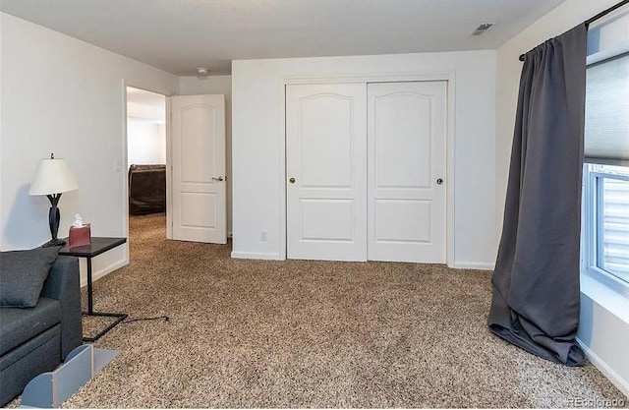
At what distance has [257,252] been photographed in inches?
184

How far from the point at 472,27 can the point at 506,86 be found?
0.79 meters

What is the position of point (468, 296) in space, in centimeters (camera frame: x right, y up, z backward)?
(128, -76, -341)

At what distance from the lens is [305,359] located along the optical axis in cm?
234

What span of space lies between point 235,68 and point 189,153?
1548 millimetres

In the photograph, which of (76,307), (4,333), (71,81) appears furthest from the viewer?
(71,81)

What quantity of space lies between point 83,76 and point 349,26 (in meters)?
2.44

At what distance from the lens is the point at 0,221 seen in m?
2.93

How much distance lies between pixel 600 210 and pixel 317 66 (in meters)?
2.95

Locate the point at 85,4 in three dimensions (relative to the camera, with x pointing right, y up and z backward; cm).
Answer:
(-155, 136, -276)

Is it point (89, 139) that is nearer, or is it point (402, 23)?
point (402, 23)

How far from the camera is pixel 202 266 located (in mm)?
4363

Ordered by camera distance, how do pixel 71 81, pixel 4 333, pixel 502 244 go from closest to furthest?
1. pixel 4 333
2. pixel 502 244
3. pixel 71 81

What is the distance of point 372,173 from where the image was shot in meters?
4.47

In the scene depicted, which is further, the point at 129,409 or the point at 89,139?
the point at 89,139

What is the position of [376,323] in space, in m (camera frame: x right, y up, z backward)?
(0.43, -0.83, -2.84)

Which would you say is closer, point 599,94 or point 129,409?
point 129,409

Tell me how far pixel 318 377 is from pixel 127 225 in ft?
10.5

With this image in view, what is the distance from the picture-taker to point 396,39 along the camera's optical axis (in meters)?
3.69

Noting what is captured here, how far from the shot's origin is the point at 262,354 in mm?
2395

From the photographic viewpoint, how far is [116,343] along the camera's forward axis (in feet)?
8.32

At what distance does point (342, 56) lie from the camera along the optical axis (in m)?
4.32

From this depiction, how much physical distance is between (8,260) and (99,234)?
1.90 meters
